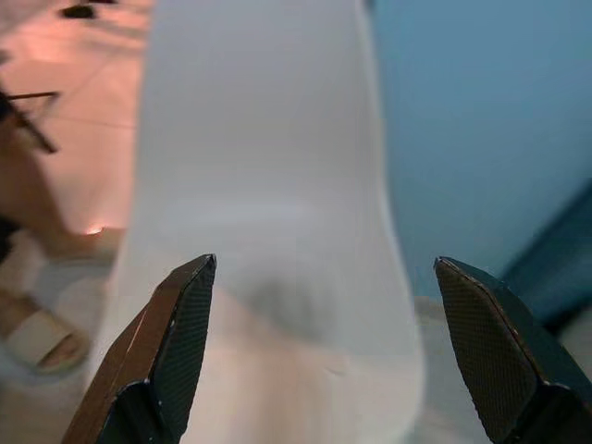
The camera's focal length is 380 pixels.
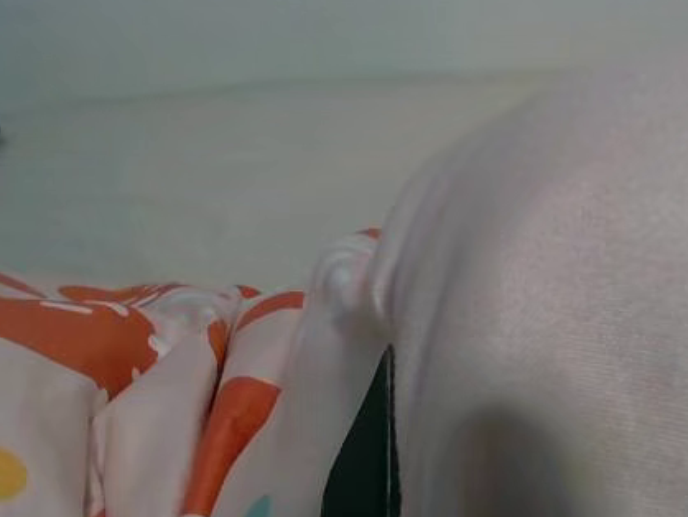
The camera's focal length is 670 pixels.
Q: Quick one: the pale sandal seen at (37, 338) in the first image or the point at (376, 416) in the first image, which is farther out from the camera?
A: pale sandal seen at (37, 338) in the first image
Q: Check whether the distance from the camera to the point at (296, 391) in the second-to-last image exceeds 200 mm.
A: Yes.
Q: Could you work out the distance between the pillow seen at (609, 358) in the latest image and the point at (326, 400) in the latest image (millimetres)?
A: 72
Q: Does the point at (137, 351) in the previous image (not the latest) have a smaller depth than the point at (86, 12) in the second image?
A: Yes.
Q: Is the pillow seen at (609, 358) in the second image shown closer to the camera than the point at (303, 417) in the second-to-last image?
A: Yes.
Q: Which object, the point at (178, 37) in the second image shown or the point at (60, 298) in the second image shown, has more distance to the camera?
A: point at (178, 37) in the second image shown
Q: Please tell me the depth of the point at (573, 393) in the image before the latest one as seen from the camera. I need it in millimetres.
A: 63
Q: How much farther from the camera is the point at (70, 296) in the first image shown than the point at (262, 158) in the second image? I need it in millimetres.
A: 122
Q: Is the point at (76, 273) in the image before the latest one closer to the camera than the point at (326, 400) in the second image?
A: No.
